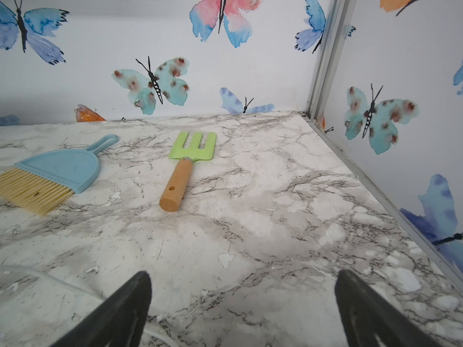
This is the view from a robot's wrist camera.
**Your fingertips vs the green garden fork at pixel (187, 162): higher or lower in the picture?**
lower

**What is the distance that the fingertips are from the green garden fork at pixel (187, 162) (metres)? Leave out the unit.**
0.208

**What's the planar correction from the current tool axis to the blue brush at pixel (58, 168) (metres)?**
left by 0.259, down by 0.031

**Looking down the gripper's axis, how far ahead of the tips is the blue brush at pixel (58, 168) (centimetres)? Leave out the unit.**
18.6

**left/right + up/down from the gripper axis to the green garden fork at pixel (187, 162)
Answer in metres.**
left by 0.075, down by 0.024

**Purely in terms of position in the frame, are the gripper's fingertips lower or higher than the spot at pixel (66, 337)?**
higher

